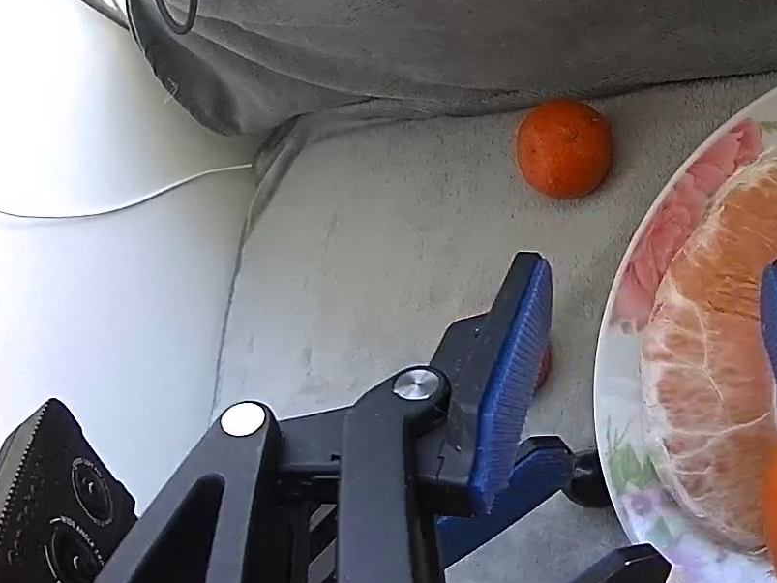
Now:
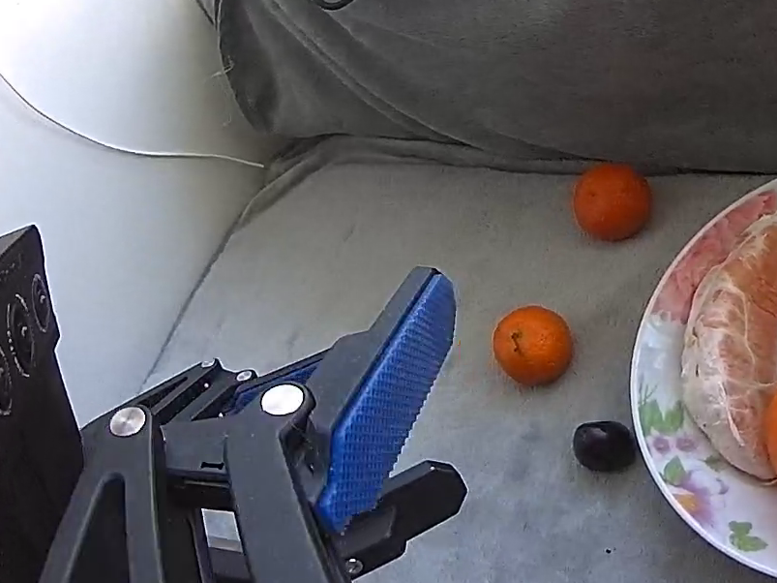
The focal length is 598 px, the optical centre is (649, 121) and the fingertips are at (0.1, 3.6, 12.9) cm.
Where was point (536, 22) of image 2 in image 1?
out of view
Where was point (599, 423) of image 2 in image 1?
[577, 461]
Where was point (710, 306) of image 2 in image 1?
[652, 326]
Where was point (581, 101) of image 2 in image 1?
[491, 38]
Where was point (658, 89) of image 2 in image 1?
[566, 8]
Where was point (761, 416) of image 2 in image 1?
[737, 470]
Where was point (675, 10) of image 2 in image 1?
out of view
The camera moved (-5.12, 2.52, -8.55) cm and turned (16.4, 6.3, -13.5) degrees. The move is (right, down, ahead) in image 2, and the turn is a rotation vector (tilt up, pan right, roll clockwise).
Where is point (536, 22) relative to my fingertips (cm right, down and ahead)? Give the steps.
In image 1: out of view, so can't triangulate
Depth by eye: about 26.3 cm
Right of the camera = (x - centre x) * depth / focal length = (536 - 649) * 26.3 / 598 = -5.0 cm
Down from the camera = (y - centre y) * depth / focal length = (22 - 121) * 26.3 / 598 = -4.4 cm
From the fingertips = (right, down, depth) - fingertips = (-5.0, -4.4, 26.3) - (0.1, 3.6, 12.9) = (-5.1, -8.0, 13.4) cm
Is that point where the fingertips would close? no
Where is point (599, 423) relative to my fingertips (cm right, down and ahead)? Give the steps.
In image 1: (577, 461)
Lens distortion: large, but it mostly cancels out here
Corrected for the turn = (577, 461) rotated by (-16.4, -6.3, 13.5) degrees = (358, 710)
Shift in y = 710 - 423 = 287 px
Pixels from centre = 710 - 121 = 589 px
Depth = (focal length * move down - pixels from centre * move ahead) / shift = (598 * 2.52 - 589 * (-8.55)) / 287 = (1506.96 - (-5035.95)) / 287 = 6542.91 / 287 = 22.8 cm
Right of the camera: about -2.1 cm
Down from the camera: about 12.7 cm
From the fingertips = (right, down, depth) - fingertips = (-2.1, 12.7, 22.8) - (0.1, 3.6, 12.9) = (-2.2, 9.1, 9.9) cm
Is that point where the fingertips would close? no
